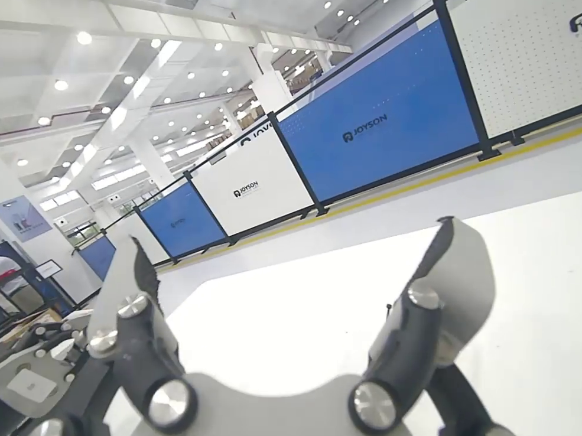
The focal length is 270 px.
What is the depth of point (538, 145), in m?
1.65
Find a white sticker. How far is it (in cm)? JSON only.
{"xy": [33, 387], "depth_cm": 27.4}
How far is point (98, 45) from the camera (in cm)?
562.5
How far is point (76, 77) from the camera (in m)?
6.14
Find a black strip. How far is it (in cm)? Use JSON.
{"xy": [273, 119], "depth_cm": 251.9}
